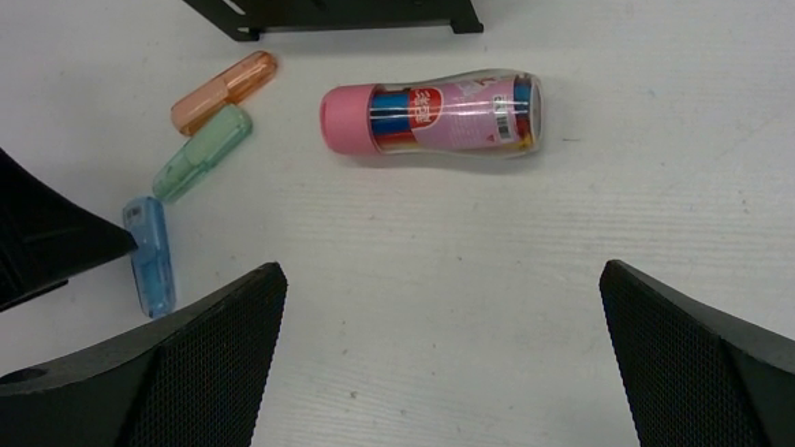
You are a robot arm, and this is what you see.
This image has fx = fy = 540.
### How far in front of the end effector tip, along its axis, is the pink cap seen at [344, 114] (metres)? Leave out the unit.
0.156

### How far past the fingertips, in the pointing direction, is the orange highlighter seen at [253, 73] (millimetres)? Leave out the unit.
223

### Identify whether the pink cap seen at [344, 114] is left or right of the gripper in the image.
left

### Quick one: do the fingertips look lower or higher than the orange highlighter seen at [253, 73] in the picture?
lower

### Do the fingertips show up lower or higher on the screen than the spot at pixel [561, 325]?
higher

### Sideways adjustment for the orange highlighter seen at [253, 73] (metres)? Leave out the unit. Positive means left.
0.134

